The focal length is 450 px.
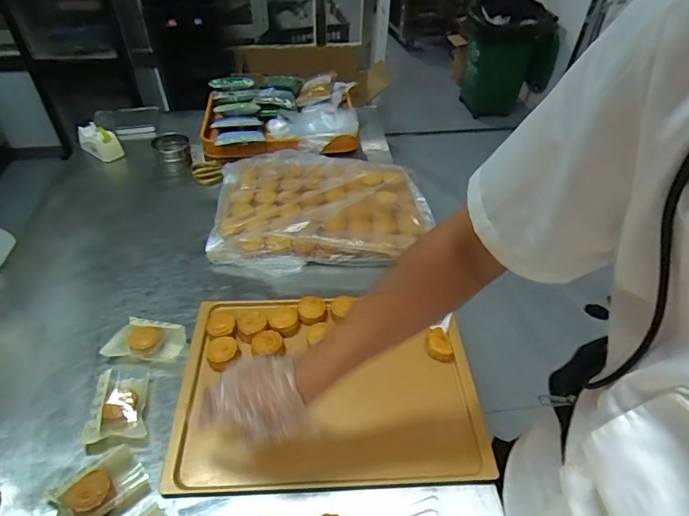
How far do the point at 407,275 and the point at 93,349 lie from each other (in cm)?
54.3

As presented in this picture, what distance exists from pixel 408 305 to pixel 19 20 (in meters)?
2.292

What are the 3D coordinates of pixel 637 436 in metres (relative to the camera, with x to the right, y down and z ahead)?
(0.183, 0.111, 0.282)

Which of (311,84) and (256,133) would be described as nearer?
(256,133)

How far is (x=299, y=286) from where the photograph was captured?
883mm

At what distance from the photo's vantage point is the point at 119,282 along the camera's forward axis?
0.802 metres

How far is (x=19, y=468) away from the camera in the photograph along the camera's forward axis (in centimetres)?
58.0

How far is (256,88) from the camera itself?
3.863 ft

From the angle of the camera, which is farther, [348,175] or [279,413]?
[348,175]

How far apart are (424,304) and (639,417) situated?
0.694ft

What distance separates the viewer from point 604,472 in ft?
0.974

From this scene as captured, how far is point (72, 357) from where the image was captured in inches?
27.62

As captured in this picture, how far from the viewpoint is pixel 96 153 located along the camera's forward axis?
1086mm

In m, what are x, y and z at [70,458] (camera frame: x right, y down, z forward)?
(-0.361, 0.264, 0.594)

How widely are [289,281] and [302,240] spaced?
0.086 m

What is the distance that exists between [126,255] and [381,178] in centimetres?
53.8

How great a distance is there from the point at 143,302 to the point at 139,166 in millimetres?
470

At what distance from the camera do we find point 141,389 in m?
0.658

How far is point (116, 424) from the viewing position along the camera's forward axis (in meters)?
0.610

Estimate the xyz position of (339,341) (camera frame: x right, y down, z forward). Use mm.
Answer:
(-6, 89, 480)

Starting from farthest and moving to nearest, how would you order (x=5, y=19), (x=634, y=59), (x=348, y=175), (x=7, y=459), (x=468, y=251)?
(x=5, y=19), (x=348, y=175), (x=7, y=459), (x=468, y=251), (x=634, y=59)

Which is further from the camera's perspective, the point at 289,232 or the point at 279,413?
the point at 289,232

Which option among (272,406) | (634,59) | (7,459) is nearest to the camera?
(634,59)
